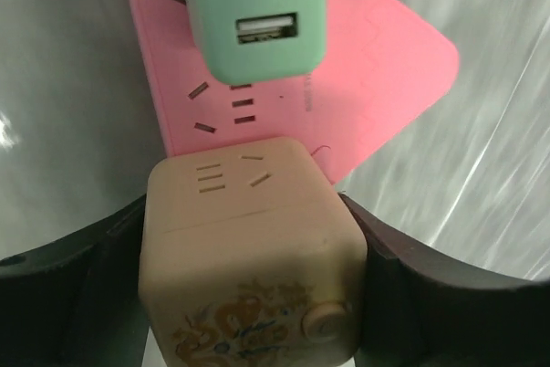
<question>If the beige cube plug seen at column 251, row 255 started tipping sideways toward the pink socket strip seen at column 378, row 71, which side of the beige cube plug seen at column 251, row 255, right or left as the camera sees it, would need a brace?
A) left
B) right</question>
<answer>B) right</answer>
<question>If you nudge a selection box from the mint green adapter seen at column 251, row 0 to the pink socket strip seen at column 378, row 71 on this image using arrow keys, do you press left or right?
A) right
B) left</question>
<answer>A) right</answer>
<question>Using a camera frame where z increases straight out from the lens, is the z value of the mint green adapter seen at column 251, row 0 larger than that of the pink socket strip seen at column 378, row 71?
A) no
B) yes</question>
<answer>A) no</answer>
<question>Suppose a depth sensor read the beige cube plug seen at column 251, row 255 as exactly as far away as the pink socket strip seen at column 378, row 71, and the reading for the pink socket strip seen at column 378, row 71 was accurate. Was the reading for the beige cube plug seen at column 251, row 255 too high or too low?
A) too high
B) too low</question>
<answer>A) too high</answer>
